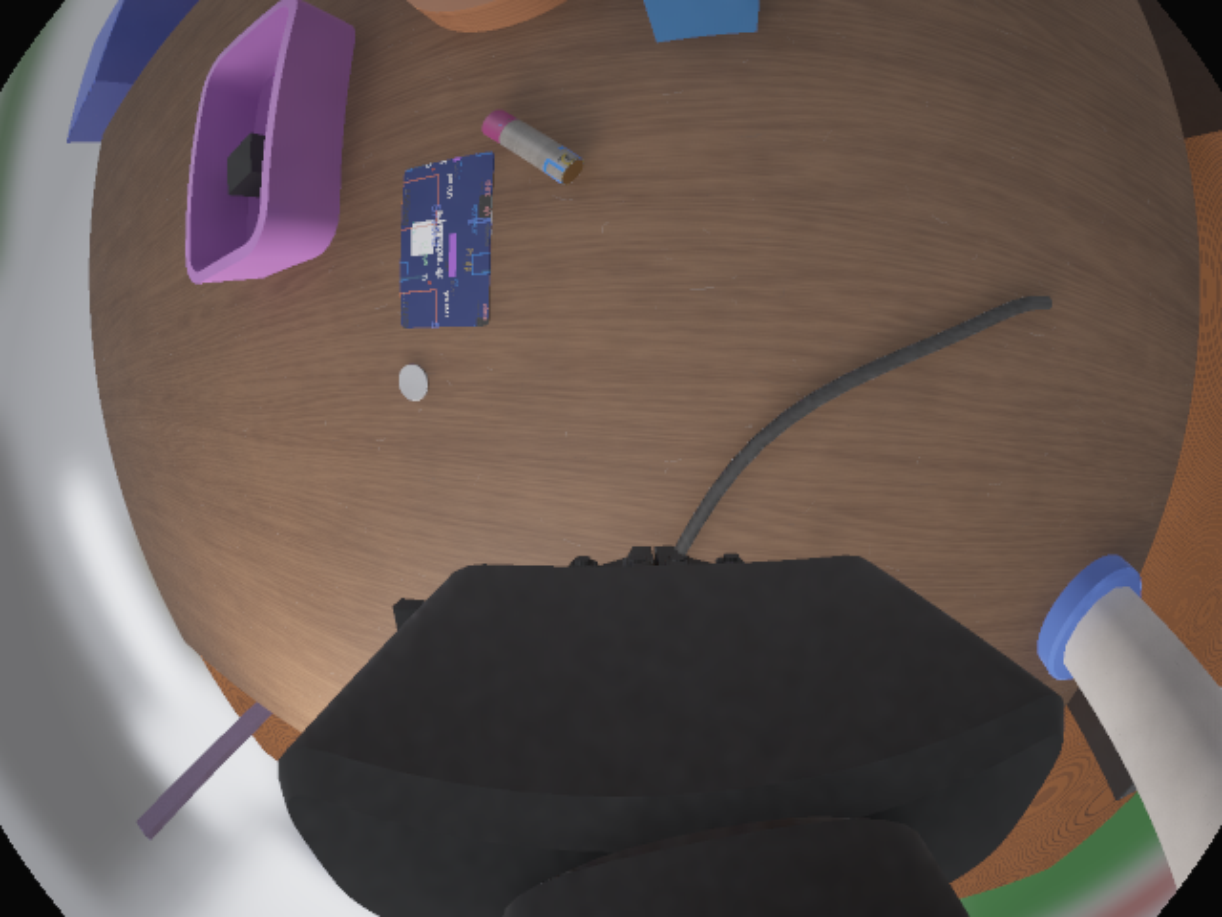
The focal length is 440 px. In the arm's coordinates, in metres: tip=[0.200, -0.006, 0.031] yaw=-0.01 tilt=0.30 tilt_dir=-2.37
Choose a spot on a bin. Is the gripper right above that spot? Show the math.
Bin: pixel (289, 149)
Spot straight below the gripper: (674, 485)
Offset right in the image: about -0.187 m
Offset up in the image: about 0.182 m
Image right, in the arm's axes = (cos(yaw), sin(yaw)) = (cos(-0.01), sin(-0.01)) = (1.000, -0.010)
Image up, in the arm's axes = (-sin(yaw), cos(yaw)) = (0.010, 1.000)
Move = offset right * image right + offset up * image up = -0.187 * (1.000, -0.010) + 0.182 * (0.010, 1.000) = (-0.185, 0.184) m
Target = tip + move = (0.200, -0.006) + (-0.185, 0.184) = (0.015, 0.178) m
Length of the move = sqrt((-0.185)^2 + 0.184^2) = 0.261 m
Lined up (within 0.02 m)? 0.261 >= 0.02, so no
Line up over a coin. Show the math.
Coin: pixel (413, 383)
Spot straight below the gripper: (674, 485)
Offset right in the image: about -0.134 m
Offset up in the image: about 0.047 m
Image right, in the arm's axes = (cos(yaw), sin(yaw)) = (cos(-0.01), sin(-0.01)) = (1.000, -0.010)
Image up, in the arm's axes = (-sin(yaw), cos(yaw)) = (0.010, 1.000)
Move = offset right * image right + offset up * image up = -0.134 * (1.000, -0.010) + 0.047 * (0.010, 1.000) = (-0.134, 0.048) m
Target = tip + move = (0.200, -0.006) + (-0.134, 0.048) = (0.066, 0.042) m
Length of the move = sqrt((-0.134)^2 + 0.048^2) = 0.142 m
Lined up already (within 0.02 m)? 0.142 >= 0.02, so no
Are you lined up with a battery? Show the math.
Battery: pixel (533, 146)
Spot straight below the gripper: (674, 485)
Offset right in the image: about -0.057 m
Offset up in the image: about 0.150 m
Image right, in the arm's axes = (cos(yaw), sin(yaw)) = (cos(-0.01), sin(-0.01)) = (1.000, -0.010)
Image up, in the arm's axes = (-sin(yaw), cos(yaw)) = (0.010, 1.000)
Move = offset right * image right + offset up * image up = -0.057 * (1.000, -0.010) + 0.150 * (0.010, 1.000) = (-0.056, 0.151) m
Target = tip + move = (0.200, -0.006) + (-0.056, 0.151) = (0.144, 0.145) m
Length of the move = sqrt((-0.056)^2 + 0.151^2) = 0.161 m
Lined up (within 0.02 m)? 0.161 >= 0.02, so no
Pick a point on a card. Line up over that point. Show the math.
Card: pixel (447, 243)
Spot straight below the gripper: (674, 485)
Offset right in the image: about -0.108 m
Offset up in the image: about 0.115 m
Image right, in the arm's axes = (cos(yaw), sin(yaw)) = (cos(-0.01), sin(-0.01)) = (1.000, -0.010)
Image up, in the arm's axes = (-sin(yaw), cos(yaw)) = (0.010, 1.000)
Move = offset right * image right + offset up * image up = -0.108 * (1.000, -0.010) + 0.115 * (0.010, 1.000) = (-0.107, 0.116) m
Target = tip + move = (0.200, -0.006) + (-0.107, 0.116) = (0.093, 0.110) m
Length of the move = sqrt((-0.107)^2 + 0.116^2) = 0.158 m
Lined up already (within 0.02 m)? 0.158 >= 0.02, so no
